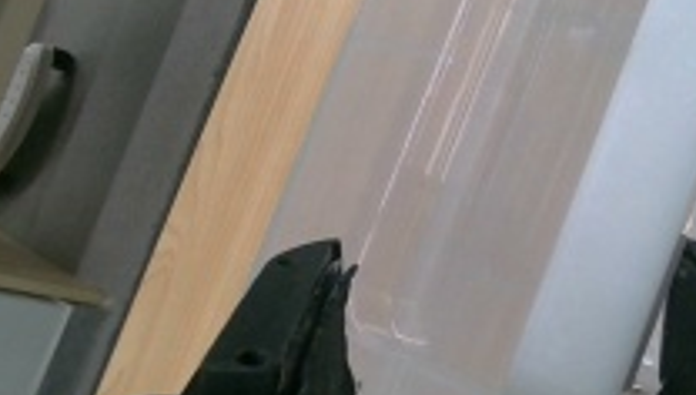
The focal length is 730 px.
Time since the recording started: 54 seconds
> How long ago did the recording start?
54 seconds ago
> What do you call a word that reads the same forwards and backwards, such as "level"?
It is called a palindrome.
> Find which of pixel 647,222 and pixel 88,82 lies farther from the camera. Return JSON.
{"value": "pixel 88,82"}
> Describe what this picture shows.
A close-up, tilted view shows black gripper fingers around a clear plastic object with a whitish strip, with a light wood-grain strip and a dark grey surface with a pale curved handle to the left.
> Hey, which is nearer the camera, pixel 48,148 or the spot at 634,172? Return JSON.
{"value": "spot at 634,172"}
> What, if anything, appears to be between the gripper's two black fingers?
A clear plastic object with a whitish strip along one side is between the fingers.
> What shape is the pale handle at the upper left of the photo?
It is a curved, elongated bar shape.
